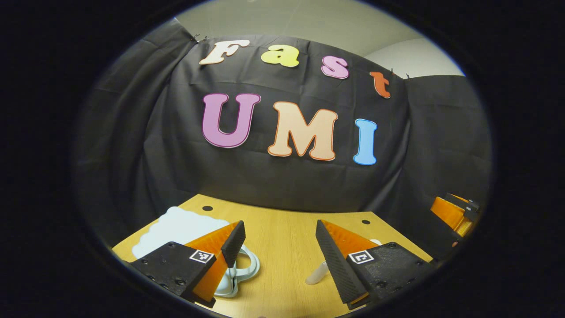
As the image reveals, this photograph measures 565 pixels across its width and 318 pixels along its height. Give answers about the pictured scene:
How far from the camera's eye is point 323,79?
0.634 metres

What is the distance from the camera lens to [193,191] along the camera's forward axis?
27.43 inches

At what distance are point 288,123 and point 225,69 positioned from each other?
530 mm

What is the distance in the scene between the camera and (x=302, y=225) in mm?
563

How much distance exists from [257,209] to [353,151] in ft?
1.992

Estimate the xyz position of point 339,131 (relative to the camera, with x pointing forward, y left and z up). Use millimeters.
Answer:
(668, -294, 175)

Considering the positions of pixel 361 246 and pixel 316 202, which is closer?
pixel 361 246

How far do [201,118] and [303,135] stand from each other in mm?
539

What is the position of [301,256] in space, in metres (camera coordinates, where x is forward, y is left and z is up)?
(0.356, -0.062, -0.350)

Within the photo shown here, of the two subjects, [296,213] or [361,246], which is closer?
[361,246]

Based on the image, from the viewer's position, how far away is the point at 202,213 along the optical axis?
20.04 inches

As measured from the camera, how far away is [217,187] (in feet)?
2.276

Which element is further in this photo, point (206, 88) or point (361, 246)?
point (206, 88)

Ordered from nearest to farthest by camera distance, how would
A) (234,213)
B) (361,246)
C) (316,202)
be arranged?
(361,246)
(234,213)
(316,202)

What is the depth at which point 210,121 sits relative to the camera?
62.1cm

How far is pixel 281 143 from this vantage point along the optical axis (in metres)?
0.659

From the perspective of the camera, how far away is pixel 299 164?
0.678m

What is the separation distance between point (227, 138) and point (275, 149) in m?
0.237

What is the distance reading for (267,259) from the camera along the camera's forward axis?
1.080 ft

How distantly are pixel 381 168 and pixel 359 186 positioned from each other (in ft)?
0.619

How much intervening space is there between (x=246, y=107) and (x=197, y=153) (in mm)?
371

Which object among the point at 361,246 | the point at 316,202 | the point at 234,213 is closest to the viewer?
the point at 361,246

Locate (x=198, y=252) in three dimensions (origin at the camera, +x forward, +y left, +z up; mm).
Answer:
(62, 55, -68)
